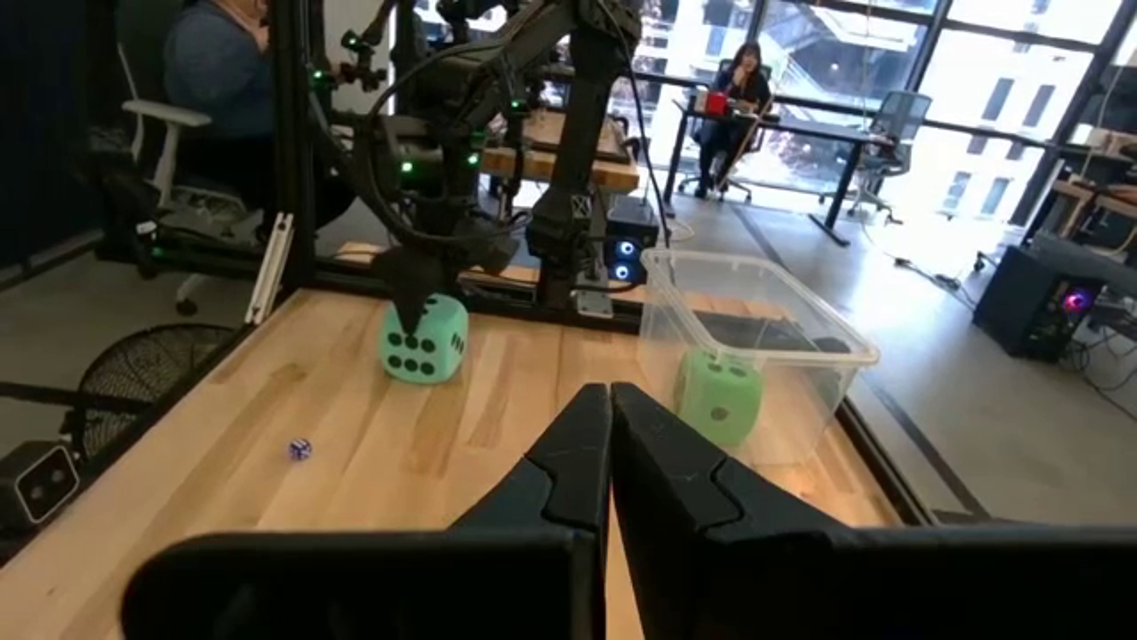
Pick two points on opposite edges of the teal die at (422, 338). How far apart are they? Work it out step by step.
Real span ≈ 9.5 cm
Opposite edges: (379, 338), (466, 338)
Span in the image = 466 - 379 = 87 px
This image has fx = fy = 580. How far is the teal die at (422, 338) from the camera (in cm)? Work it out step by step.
Depth = focal length · real span / span in the image = 580 · 9.5 / 87 = 63.3 cm
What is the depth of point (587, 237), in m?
0.776
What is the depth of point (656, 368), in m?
0.688
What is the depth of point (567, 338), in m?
0.793
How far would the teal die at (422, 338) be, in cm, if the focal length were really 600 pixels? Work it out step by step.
Depth = focal length · real span / span in the image = 600 · 9.5 / 87 = 65.5 cm
